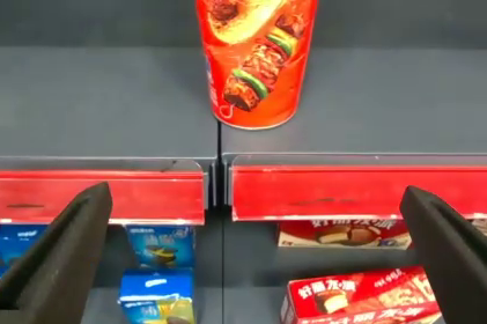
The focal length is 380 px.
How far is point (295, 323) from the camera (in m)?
0.47
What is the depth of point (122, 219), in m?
0.26
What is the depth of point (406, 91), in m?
0.29
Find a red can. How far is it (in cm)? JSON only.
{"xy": [255, 58], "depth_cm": 22.5}
